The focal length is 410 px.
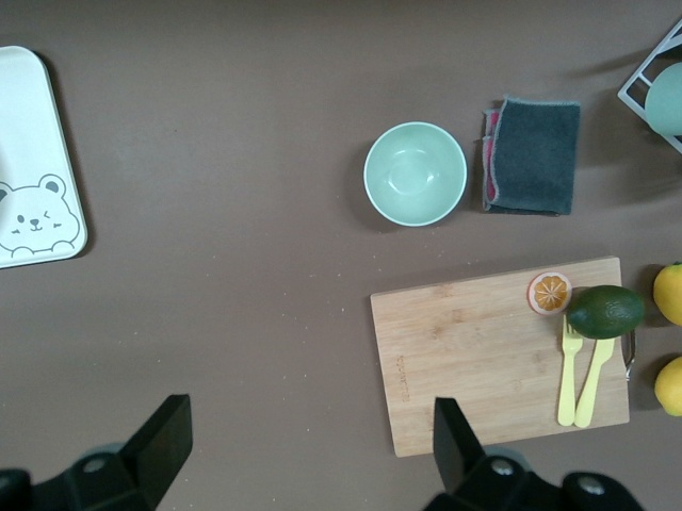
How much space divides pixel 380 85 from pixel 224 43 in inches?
7.99

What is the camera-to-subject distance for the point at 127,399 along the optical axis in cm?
58.6

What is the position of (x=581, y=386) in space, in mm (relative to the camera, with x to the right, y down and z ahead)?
(323, 176, 555)

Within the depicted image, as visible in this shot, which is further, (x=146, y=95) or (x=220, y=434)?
(x=220, y=434)

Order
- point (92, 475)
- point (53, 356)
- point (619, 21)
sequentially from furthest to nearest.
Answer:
point (53, 356)
point (619, 21)
point (92, 475)

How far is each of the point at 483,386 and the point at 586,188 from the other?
0.969 feet

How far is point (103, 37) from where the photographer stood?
0.512 meters

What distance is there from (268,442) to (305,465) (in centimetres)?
6.5

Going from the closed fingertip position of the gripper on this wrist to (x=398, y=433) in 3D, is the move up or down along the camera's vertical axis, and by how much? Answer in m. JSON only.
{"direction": "down", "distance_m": 0.188}

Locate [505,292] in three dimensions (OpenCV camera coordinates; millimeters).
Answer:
(212, 46, 539)

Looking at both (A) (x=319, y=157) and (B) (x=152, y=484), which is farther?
(A) (x=319, y=157)

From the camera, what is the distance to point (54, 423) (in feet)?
1.945

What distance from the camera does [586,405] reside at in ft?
1.822

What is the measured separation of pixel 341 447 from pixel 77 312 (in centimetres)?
41.8

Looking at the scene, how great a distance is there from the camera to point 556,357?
551mm

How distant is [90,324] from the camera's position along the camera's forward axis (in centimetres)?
57.0

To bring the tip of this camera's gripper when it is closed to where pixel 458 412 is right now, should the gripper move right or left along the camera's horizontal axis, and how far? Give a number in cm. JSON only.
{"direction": "right", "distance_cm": 4.9}

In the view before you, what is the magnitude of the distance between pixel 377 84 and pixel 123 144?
337 mm

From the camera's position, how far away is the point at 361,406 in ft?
1.907

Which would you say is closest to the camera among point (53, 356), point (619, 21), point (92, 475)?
point (92, 475)

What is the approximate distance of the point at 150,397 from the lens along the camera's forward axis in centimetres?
58.5

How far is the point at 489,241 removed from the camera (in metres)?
0.543

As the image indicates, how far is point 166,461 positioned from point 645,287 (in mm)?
625

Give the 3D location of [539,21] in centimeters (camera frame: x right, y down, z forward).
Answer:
(24.2, -29.0, 50.3)

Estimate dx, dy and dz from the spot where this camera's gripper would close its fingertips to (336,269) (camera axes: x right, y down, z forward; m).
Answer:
(0.001, -0.043, 0.389)

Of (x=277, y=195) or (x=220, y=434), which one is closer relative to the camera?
(x=277, y=195)

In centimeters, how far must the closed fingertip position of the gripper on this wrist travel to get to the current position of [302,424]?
46.2
